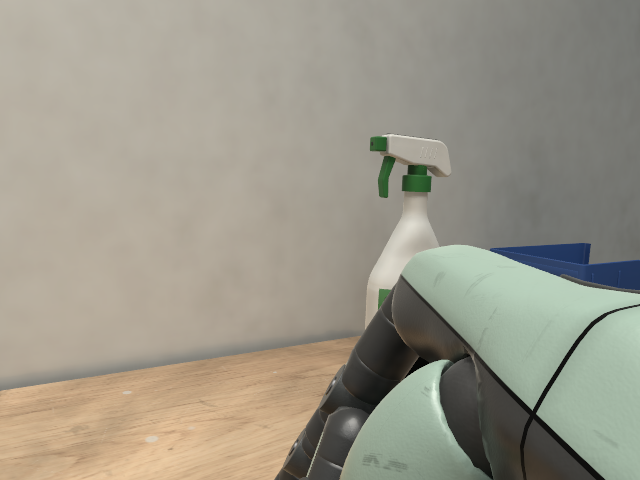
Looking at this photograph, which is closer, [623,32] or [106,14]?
[106,14]

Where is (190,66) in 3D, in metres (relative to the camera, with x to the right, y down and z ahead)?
(-0.146, -0.196, 0.565)

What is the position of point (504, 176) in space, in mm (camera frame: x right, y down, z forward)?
(309, -106, 841)

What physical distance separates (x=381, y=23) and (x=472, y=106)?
20.4cm

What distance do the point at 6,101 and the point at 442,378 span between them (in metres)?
0.534

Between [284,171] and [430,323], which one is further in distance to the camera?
[284,171]

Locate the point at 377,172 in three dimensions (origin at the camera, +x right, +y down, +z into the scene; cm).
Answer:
(8.2, -9.6, 71.1)

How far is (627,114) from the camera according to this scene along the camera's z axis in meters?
0.993

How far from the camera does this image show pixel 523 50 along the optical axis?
826 mm

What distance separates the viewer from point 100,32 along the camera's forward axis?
517 millimetres

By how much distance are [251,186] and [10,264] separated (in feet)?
0.885

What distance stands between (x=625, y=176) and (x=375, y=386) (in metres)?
1.074

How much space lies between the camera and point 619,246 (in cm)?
103.7

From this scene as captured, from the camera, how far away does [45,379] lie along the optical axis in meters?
0.531

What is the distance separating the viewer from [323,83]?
0.651 metres

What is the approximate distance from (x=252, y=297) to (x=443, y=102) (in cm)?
40.7

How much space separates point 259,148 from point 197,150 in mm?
78

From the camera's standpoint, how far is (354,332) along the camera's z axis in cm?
72.6

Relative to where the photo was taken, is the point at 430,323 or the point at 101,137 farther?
the point at 101,137

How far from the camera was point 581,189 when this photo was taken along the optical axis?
3.115ft

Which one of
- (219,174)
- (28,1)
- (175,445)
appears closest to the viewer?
(175,445)

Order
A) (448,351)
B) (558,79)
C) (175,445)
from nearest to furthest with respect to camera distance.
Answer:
(448,351) → (175,445) → (558,79)

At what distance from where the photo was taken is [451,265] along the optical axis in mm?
114
